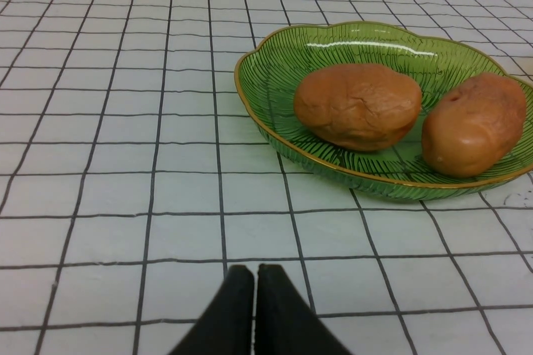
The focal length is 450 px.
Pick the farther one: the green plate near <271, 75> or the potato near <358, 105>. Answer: the green plate
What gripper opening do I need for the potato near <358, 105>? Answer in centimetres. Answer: 6 cm
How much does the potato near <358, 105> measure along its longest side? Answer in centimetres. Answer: 9 cm
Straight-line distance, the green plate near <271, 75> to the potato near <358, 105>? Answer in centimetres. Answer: 13 cm
